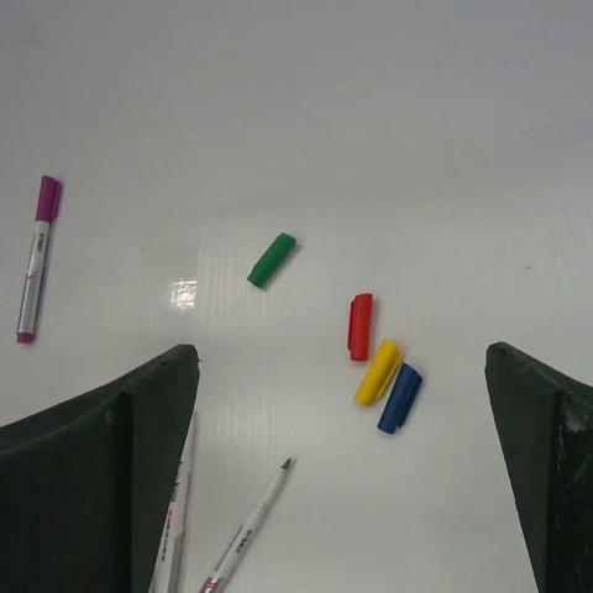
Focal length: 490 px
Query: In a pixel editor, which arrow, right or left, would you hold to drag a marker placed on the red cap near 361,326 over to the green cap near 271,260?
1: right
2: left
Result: 2: left
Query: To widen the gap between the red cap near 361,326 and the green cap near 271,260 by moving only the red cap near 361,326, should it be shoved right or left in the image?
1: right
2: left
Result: 1: right
